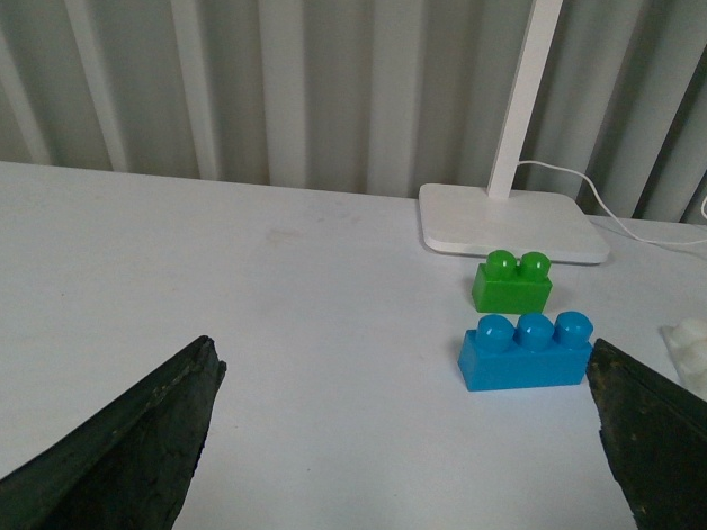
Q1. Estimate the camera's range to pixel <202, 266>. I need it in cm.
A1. 48.1 cm

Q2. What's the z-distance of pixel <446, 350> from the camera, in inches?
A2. 15.2 in

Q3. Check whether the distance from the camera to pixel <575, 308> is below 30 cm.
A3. no

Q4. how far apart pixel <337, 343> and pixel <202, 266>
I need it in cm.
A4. 18.6 cm

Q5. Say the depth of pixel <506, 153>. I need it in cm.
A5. 57.6 cm

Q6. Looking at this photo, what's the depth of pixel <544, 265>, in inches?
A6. 15.9 in

